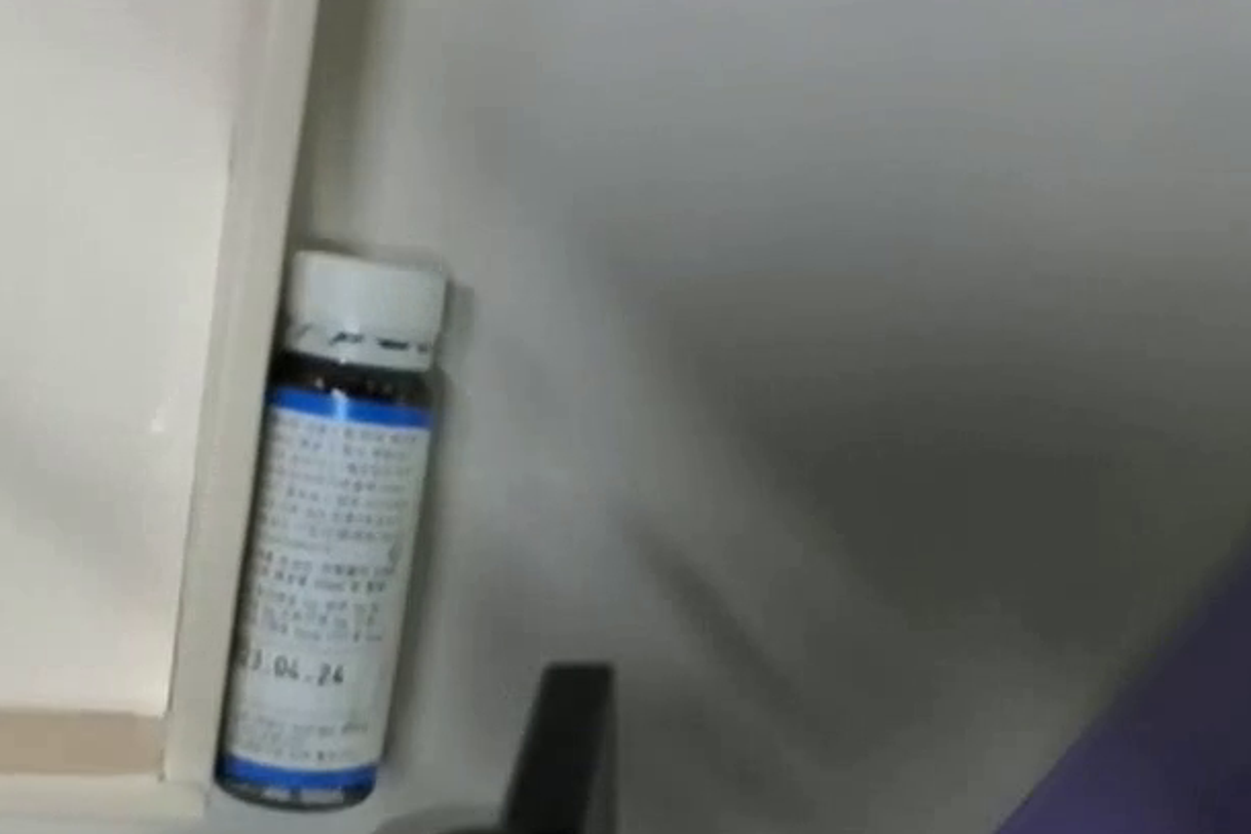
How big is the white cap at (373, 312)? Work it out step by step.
Physical span ≈ 2.2 cm
Edge pixels: (283, 298), (441, 324)
Span in the image = √((441 - 283)² + (324 - 298)²) = 160 px
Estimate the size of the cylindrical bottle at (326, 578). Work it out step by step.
Physical span ≈ 8.3 cm
Edge pixels: (296, 806), (370, 261)
Span in the image = √((370 - 296)² + (806 - 261)²) = 550 px
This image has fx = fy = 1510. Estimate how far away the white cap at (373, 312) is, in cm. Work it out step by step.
Depth = focal length · physical span / span in the image = 1510 · 2.2 / 160 = 20.8 cm
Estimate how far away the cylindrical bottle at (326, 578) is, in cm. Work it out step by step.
Depth = focal length · physical span / span in the image = 1510 · 8.3 / 550 = 22.8 cm
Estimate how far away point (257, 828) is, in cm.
24.1
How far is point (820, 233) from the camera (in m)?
0.251
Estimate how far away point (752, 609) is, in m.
0.261
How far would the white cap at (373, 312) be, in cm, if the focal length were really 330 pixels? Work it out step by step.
Depth = focal length · physical span / span in the image = 330 · 2.2 / 160 = 4.5 cm
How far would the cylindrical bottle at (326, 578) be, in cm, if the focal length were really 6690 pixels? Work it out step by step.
Depth = focal length · physical span / span in the image = 6690 · 8.3 / 550 = 101.0 cm
